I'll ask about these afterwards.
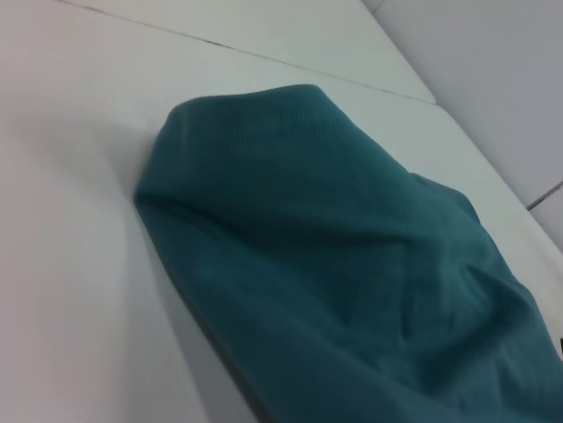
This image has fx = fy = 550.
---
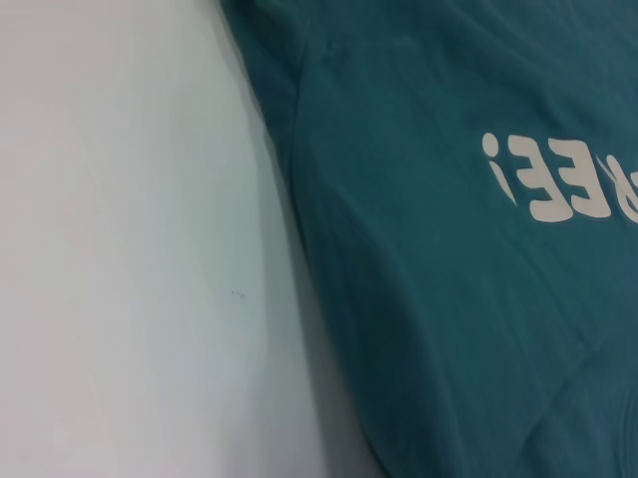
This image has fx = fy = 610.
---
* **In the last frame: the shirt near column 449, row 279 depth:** 10.3 inches
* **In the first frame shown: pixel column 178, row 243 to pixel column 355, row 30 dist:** 22.8 inches
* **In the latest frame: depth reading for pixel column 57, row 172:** 8.2 inches
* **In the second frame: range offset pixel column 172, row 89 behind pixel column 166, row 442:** 2.5 inches
